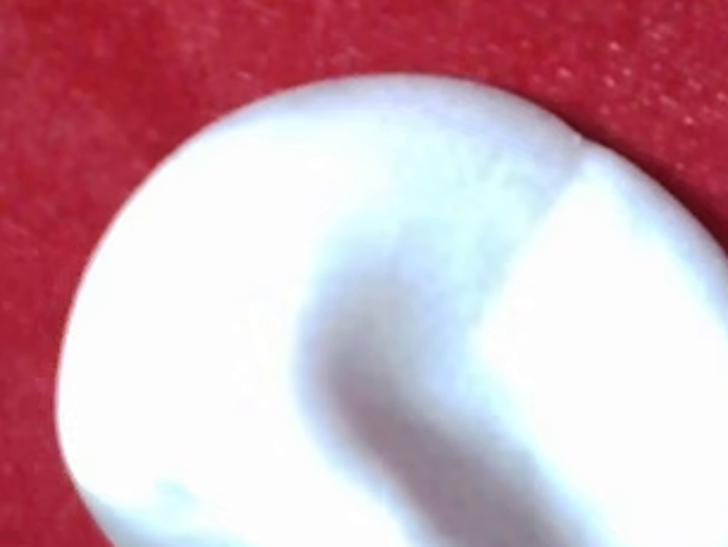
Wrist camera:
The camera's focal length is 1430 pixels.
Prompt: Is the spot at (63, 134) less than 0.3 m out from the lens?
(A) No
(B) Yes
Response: B

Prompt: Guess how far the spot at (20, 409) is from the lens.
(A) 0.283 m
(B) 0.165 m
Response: B

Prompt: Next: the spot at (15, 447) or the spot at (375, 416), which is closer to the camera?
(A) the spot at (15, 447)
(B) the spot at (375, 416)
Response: B

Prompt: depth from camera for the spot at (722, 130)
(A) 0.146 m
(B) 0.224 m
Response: A

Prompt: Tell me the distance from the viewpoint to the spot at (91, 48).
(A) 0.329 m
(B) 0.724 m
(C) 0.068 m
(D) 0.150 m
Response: D

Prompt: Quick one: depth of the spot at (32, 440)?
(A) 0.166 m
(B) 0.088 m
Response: A

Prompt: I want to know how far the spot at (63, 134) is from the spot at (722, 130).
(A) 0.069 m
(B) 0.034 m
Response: A

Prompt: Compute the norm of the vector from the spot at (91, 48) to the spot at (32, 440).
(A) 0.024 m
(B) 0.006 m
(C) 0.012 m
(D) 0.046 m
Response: D

